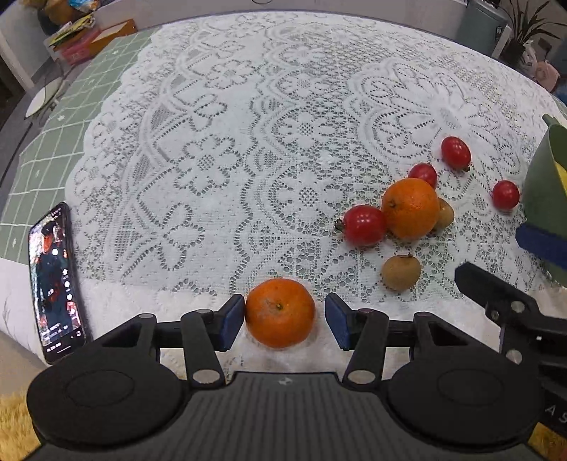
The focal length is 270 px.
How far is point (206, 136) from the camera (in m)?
0.238
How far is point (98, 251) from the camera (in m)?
0.198
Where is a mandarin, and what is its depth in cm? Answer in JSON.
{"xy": [279, 311], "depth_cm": 13.8}
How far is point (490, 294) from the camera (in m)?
0.100
